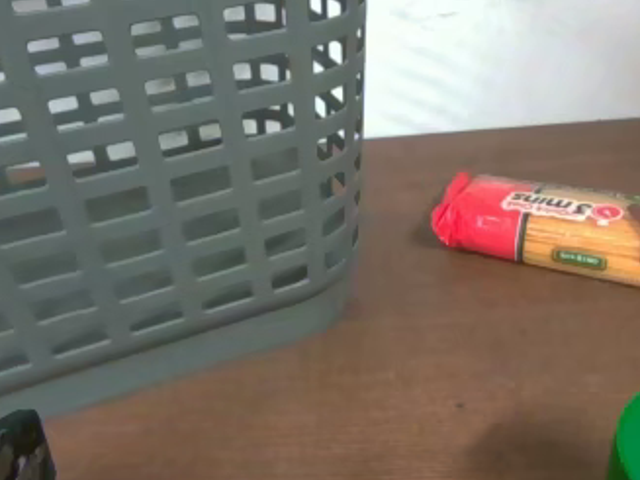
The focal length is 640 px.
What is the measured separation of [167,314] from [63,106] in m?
0.126

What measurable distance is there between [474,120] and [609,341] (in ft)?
1.036

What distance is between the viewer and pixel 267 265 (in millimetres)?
330

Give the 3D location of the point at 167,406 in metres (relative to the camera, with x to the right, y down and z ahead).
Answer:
(-0.079, 0.087, 0.349)

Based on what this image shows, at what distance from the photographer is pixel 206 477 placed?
306mm

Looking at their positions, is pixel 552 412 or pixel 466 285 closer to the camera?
pixel 552 412

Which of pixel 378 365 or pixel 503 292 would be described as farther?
pixel 503 292

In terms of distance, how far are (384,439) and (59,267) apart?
16.9 cm

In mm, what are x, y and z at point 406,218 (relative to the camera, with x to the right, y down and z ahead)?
(67, -17, 483)

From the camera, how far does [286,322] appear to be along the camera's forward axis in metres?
0.366

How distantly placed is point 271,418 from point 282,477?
37 millimetres

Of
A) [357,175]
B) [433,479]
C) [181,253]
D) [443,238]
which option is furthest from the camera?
[443,238]

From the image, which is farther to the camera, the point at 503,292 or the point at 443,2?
the point at 443,2

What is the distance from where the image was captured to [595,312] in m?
0.363

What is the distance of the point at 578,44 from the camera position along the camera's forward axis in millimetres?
559

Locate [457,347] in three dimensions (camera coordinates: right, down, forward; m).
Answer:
(0.078, 0.061, 0.356)

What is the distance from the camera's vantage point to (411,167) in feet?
1.817

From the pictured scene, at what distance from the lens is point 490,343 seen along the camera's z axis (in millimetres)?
355

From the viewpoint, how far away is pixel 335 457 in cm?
30.5

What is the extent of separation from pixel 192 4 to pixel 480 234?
0.812 ft

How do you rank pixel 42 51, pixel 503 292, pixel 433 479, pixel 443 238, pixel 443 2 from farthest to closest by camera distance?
pixel 443 2 > pixel 443 238 > pixel 503 292 > pixel 433 479 > pixel 42 51

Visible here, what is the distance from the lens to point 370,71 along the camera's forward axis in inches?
23.07

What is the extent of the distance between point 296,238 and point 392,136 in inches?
12.42
